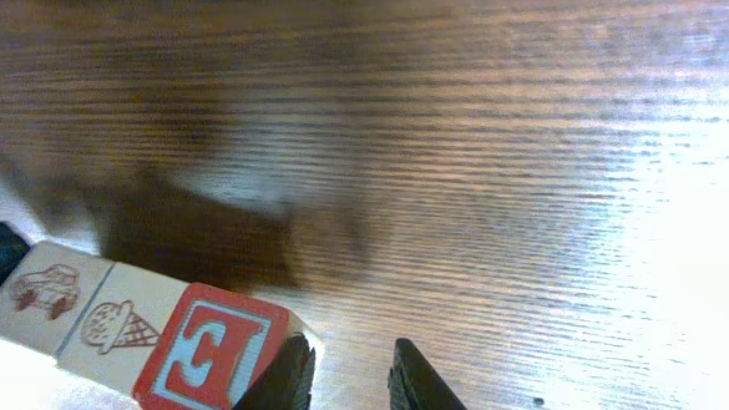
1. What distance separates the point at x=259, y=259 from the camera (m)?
Approx. 0.118 m
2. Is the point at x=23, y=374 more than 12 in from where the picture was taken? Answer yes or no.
No
